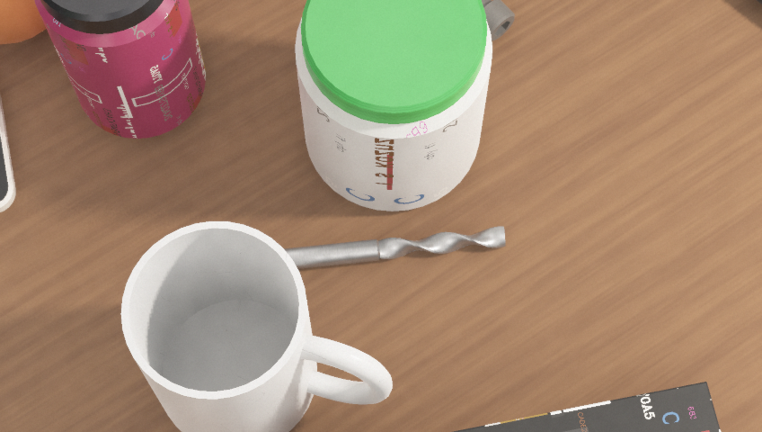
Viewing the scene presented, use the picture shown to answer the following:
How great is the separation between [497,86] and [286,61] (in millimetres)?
105

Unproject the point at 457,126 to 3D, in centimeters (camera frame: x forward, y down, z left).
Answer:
(63.4, -3.8, -3.3)

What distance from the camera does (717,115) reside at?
0.72 m

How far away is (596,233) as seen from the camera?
70.4 cm

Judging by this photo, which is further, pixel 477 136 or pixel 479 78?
pixel 477 136

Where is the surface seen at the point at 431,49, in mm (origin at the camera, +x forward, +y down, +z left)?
(613, -68, -21)

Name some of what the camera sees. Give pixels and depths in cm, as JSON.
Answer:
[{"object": "jar", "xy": [393, 95], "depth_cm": 60.6}]

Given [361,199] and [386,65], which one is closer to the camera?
[386,65]

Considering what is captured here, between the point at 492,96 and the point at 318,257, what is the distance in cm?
12.0

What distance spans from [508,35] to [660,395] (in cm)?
20.4

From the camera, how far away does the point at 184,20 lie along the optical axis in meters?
0.65

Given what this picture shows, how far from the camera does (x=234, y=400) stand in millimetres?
580

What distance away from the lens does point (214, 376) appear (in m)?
0.68

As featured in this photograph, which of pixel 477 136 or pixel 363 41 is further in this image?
pixel 477 136

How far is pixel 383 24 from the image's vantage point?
61.7cm

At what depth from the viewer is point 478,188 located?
28.02 inches

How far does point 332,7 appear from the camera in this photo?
62.0cm

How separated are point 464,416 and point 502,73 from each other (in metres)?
0.17
